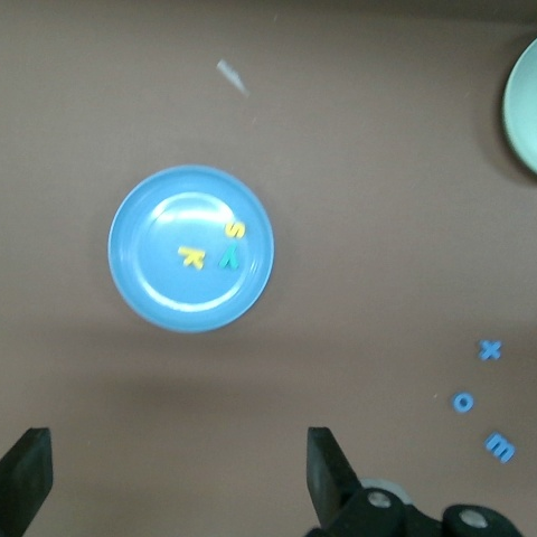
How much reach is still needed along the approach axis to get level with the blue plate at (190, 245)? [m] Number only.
0.377

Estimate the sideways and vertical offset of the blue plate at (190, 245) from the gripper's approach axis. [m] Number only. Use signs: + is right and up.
[-0.012, 0.064]

